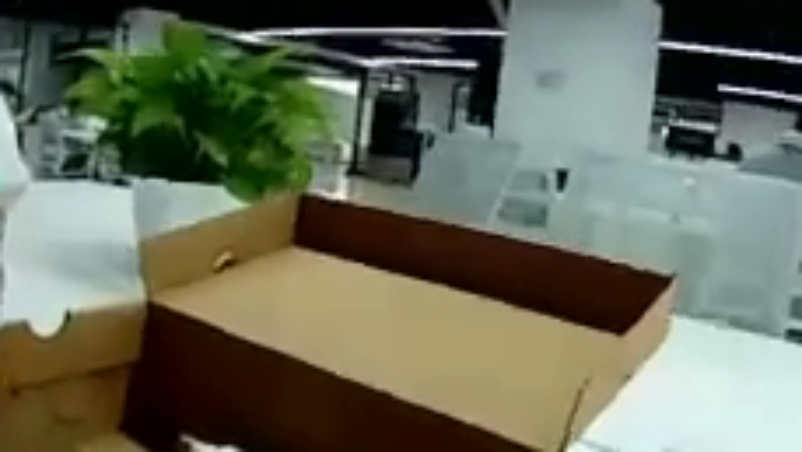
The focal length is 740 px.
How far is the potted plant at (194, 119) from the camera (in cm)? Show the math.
Real size ≈ 26.9 cm
Edge pixels: (111, 149), (306, 81)
Size in the image = √((306 - 111)² + (149 - 81)²) = 207 px
Depth = focal length · real size / size in the image = 740 · 26.9 / 207 = 96.2 cm
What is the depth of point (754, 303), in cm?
109.5
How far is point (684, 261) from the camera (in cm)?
118.2
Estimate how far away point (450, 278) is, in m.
0.50
